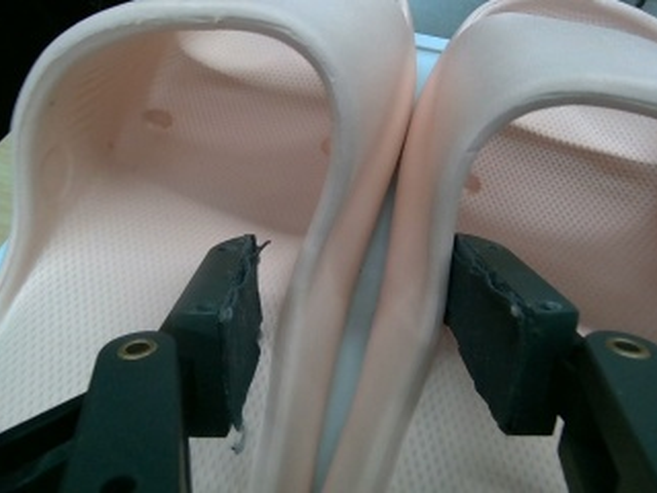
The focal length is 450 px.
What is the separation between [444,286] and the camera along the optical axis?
97 mm

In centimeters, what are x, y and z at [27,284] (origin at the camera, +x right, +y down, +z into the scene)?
(-10.4, 1.3, 15.0)

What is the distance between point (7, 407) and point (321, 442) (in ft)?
0.31

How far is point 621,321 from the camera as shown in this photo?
0.462ft

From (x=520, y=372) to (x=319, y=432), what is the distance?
0.167 feet

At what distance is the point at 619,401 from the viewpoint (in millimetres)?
59

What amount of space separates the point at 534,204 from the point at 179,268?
0.12 meters

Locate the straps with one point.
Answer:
(366,206)

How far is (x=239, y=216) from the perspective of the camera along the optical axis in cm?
16.8

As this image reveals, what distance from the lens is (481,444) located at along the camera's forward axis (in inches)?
4.00

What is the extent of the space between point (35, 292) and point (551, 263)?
6.81 inches

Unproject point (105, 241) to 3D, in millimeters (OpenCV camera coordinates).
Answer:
(-81, -2, 159)

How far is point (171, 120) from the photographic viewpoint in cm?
17.4

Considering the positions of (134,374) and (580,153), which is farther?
(580,153)

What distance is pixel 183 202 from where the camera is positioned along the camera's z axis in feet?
0.56

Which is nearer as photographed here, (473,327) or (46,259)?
(473,327)

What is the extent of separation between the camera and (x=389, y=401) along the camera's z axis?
95 millimetres

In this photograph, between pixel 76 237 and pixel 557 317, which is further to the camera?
pixel 76 237
